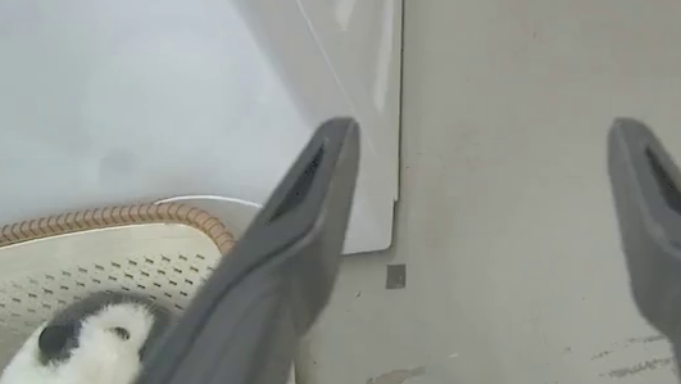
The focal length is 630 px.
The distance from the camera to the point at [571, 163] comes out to 52 centimetres.
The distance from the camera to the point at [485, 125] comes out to 57 centimetres.
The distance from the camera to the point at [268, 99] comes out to 35 centimetres.
